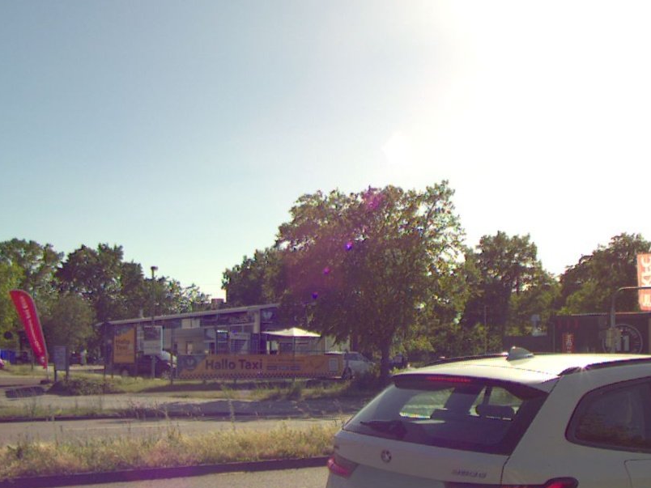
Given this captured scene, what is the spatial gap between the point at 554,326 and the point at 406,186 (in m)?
49.7

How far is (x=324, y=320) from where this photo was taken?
32.6 meters

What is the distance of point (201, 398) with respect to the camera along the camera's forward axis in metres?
25.9

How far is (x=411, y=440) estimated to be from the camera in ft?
12.0

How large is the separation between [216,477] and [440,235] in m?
25.7

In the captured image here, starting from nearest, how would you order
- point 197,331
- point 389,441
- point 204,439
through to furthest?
point 389,441, point 204,439, point 197,331

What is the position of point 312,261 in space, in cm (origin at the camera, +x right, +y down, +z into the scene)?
(-55, 66, 3073)

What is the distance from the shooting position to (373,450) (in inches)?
151

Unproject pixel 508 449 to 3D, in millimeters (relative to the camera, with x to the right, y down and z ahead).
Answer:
(780, 842, 3385)

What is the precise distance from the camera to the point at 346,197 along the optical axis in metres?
35.0

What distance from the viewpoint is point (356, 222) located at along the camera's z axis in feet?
111

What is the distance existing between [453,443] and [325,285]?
26568 millimetres

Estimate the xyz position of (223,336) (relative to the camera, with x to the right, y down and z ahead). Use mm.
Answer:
(-5398, 4634, 41397)

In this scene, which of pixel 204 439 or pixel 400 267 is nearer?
pixel 204 439

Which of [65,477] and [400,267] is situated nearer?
[65,477]

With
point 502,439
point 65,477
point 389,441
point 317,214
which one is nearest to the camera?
point 502,439

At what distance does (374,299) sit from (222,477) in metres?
22.4

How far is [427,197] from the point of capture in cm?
3474

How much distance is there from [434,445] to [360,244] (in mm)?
31134

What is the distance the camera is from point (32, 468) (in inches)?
315

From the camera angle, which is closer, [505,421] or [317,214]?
[505,421]

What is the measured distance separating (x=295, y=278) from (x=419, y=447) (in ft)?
88.9

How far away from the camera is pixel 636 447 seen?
3.72 meters
